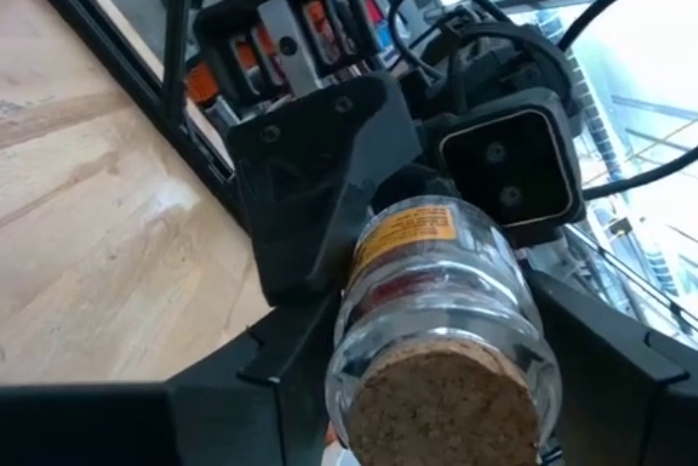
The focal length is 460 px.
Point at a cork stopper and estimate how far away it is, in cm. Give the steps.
Location: (441, 413)
Edge pixels: (353, 403), (531, 403)
Size in pixels = 531 − 353 = 178 px
Actual size ≈ 2.5 cm
Distance = focal length × actual size ÷ size in pixels = 460 × 2.5 ÷ 178 = 6.5 cm
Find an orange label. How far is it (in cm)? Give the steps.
Location: (421, 223)
Edge pixels: (357, 249), (452, 217)
Size in pixels = √((452 − 357)² + (249 − 217)²) = 100 px
Actual size ≈ 2.2 cm
Distance = focal length × actual size ÷ size in pixels = 460 × 2.2 ÷ 100 = 10.1 cm
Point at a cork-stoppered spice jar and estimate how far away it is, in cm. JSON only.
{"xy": [444, 378], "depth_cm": 6.3}
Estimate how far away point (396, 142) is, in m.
0.147
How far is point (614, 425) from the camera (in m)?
0.067
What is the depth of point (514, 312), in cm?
7.5
